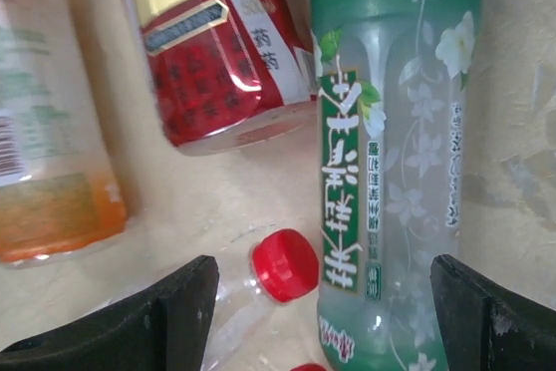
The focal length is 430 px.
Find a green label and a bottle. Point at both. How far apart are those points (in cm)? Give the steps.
Green label: pixel (339, 84), depth ≈ 15.3 cm
Bottle: pixel (395, 21), depth ≈ 13.9 cm
Difference in the image plane ≈ 2.4 cm
Depth difference = 15.3 − 13.9 = 1.4 cm
Distance = √(difference in the image plane² + depth difference²) = √(2.4² + 1.4²) = 2.8 cm
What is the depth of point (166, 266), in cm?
26.0
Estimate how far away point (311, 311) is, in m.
0.241
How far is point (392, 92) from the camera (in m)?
0.145
